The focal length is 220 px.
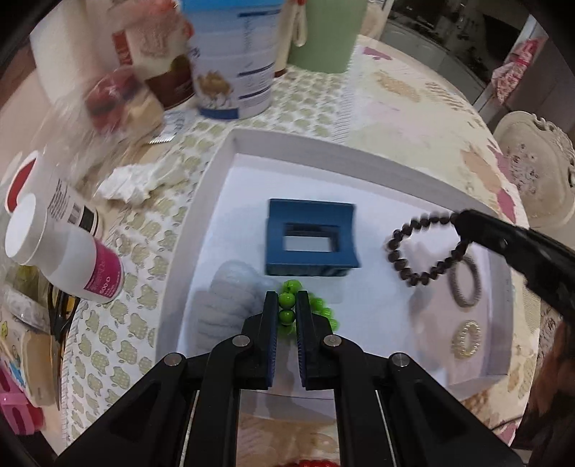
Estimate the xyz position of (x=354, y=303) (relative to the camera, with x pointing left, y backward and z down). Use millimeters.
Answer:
(-52, -162, 48)

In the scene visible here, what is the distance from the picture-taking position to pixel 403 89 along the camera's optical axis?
32.3 centimetres

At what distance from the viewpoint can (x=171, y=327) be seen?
0.126 meters

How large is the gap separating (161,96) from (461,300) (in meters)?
0.423

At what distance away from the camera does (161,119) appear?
0.644 ft

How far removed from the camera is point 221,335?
11.6 cm

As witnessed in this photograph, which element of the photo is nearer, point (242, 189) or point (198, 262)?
point (198, 262)

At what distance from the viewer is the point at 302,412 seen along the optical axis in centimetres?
12.9

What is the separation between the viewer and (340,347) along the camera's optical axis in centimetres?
7.4

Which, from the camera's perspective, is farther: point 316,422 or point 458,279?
point 458,279

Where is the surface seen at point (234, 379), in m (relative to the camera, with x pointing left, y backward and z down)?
(0.018, -0.061, 0.046)

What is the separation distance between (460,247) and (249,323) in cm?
13.8

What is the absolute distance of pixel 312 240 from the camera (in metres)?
0.177

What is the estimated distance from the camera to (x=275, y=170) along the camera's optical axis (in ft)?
0.653

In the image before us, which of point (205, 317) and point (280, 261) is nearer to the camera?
point (205, 317)

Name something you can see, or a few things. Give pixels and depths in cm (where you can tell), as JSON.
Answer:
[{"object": "dark brown bead bracelet", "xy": [413, 248]}, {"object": "white tray", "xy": [230, 144], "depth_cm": 18.2}, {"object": "green bead bracelet", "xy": [288, 305]}, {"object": "dark spiral hair tie", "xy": [465, 284]}, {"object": "grey knit scrunchie", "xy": [226, 302], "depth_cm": 12.4}]

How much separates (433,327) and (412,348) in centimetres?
3.1

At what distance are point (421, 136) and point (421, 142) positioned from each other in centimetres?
1.6
